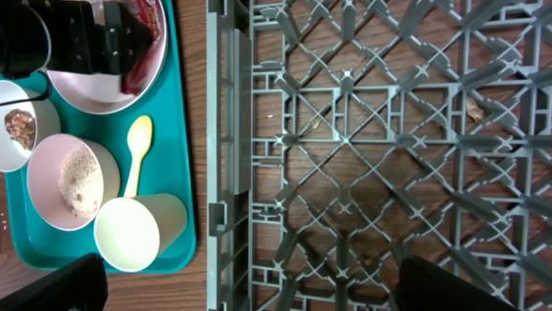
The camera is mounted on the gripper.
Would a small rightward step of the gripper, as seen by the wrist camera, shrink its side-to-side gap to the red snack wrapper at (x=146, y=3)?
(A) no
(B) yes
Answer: A
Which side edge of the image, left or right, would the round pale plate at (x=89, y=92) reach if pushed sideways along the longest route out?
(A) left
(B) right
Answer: B
